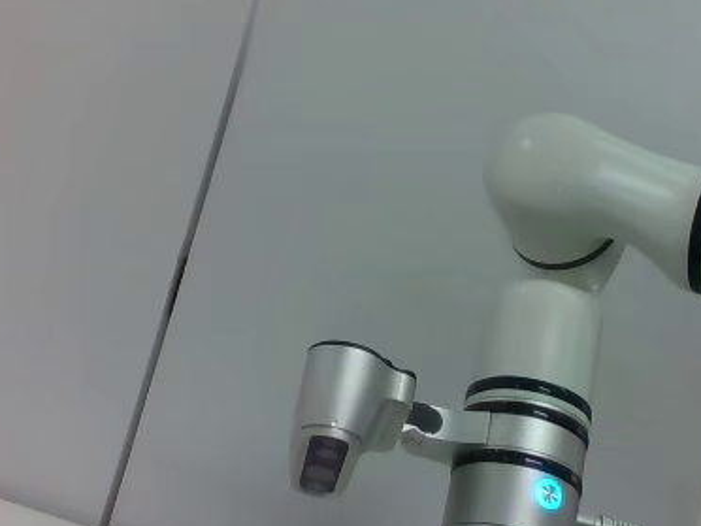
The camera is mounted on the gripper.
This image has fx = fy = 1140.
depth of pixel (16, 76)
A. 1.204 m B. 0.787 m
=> B
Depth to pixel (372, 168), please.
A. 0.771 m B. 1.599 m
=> A
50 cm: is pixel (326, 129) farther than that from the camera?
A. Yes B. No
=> A
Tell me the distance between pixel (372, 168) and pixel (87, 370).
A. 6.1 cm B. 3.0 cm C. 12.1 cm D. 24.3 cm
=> D
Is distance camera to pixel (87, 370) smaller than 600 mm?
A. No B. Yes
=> A
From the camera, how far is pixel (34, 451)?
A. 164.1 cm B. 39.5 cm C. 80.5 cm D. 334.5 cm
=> C
